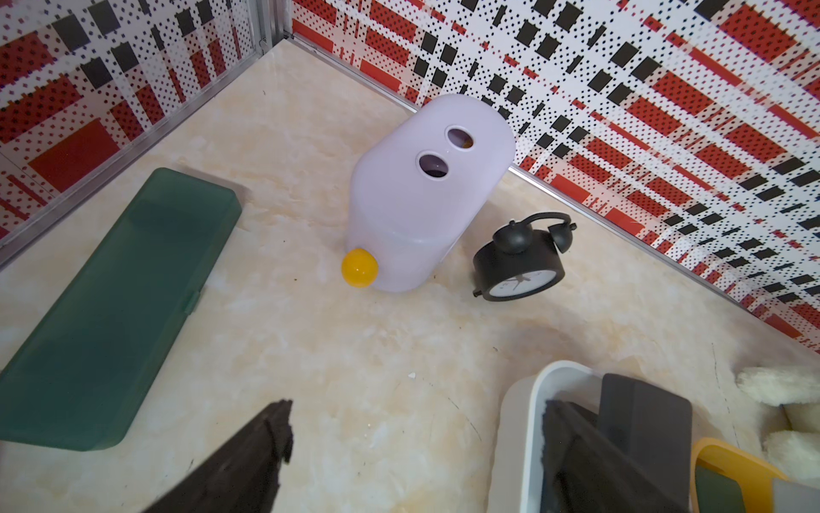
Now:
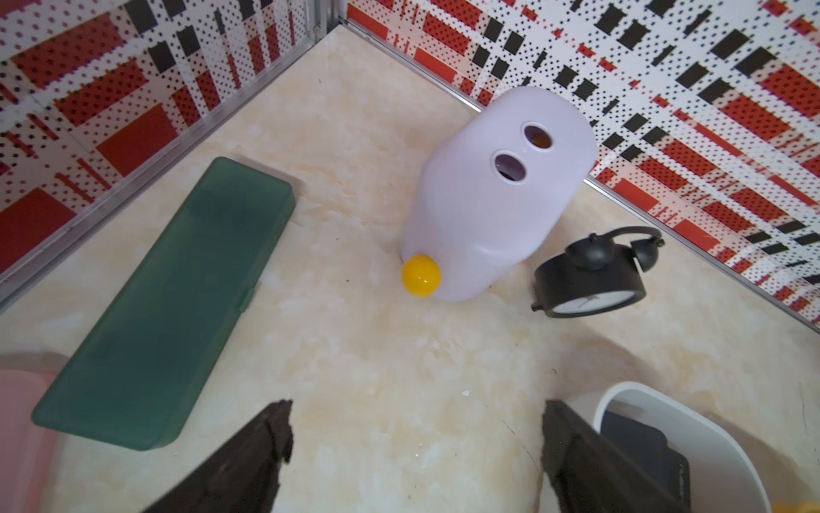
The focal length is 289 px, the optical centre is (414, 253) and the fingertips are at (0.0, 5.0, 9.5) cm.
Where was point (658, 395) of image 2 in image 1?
[586, 370]
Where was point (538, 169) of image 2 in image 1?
[459, 167]
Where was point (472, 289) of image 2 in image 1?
[411, 278]
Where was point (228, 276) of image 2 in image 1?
[171, 281]
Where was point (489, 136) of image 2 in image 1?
[415, 139]
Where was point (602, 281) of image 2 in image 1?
[526, 263]
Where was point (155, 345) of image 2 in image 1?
[95, 350]
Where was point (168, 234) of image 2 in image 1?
[107, 244]
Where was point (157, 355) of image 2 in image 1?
[98, 360]
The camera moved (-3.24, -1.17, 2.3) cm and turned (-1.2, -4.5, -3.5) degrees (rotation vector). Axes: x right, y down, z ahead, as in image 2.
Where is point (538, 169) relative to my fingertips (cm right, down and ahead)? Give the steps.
In image 1: (459, 167)
Lens distortion: small
Corrected for the turn = (459, 167) rotated by (1.2, 4.5, 3.5) degrees = (488, 163)
Disparity in x = 488 - 538 = -50 px
Pixels from centre = 488 - 414 = 74 px
Depth = (focal length · move right - pixels from centre · move ahead) / disparity = (289 · (-3.24) - 74 · 2.3) / (-50) = (-936.36 - 170.2) / (-50) = -1106.56 / (-50) = 22.1 cm
Right of the camera ≈ 9.5 cm
Down from the camera ≈ -6.0 cm
Offset = (right, down, depth) - fingertips = (9.5, -6.0, 22.1) - (0.0, 5.0, 9.5) = (9.5, -11.0, 12.6) cm
Between the fingers? no
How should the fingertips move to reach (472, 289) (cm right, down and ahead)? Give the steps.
In image 1: (411, 278)
Lens distortion: small
Corrected for the turn = (411, 278) rotated by (1.2, 4.5, 3.5) degrees = (432, 272)
Disparity in x = 432 - 472 = -40 px
Pixels from centre = 432 - 414 = 18 px
Depth = (focal length · move right - pixels from centre · move ahead) / disparity = (289 · (-3.24) - 18 · 2.3) / (-40) = (-936.36 - 41.4) / (-40) = -977.76 / (-40) = 24.4 cm
Right of the camera ≈ 5.0 cm
Down from the camera ≈ 2.8 cm
Offset = (right, down, depth) - fingertips = (5.0, 2.8, 24.4) - (0.0, 5.0, 9.5) = (5.0, -2.2, 14.9) cm
Between the fingers? no
